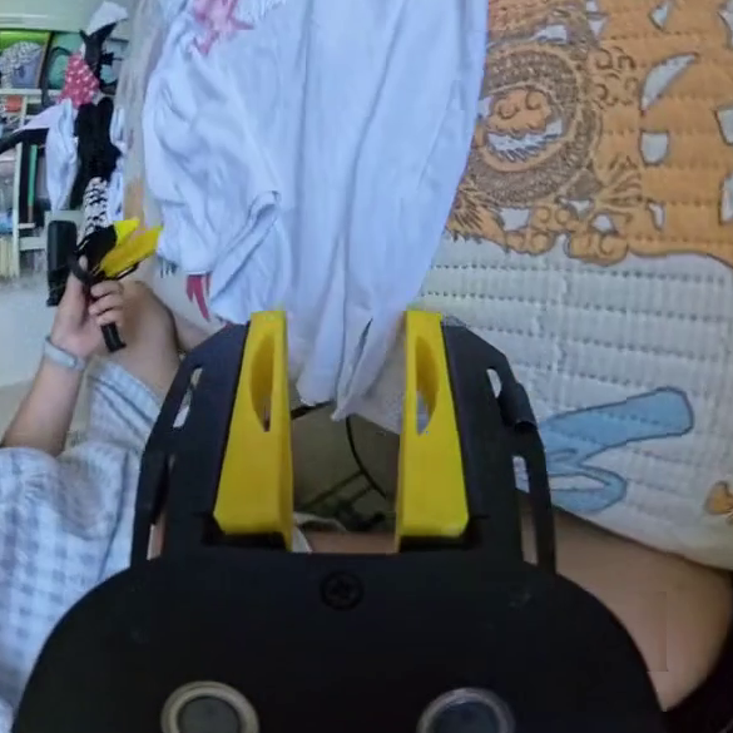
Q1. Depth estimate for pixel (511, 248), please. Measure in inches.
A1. That's 5.5 in.

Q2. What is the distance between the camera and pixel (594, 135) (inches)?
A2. 4.1 in, roughly.

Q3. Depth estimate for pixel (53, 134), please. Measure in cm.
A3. About 48.7 cm from the camera.

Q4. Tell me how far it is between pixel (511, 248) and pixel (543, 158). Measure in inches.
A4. 1.6 in

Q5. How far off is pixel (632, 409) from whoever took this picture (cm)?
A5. Somewhere near 12.2 cm.

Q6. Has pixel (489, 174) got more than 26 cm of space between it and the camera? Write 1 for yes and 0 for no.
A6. 0

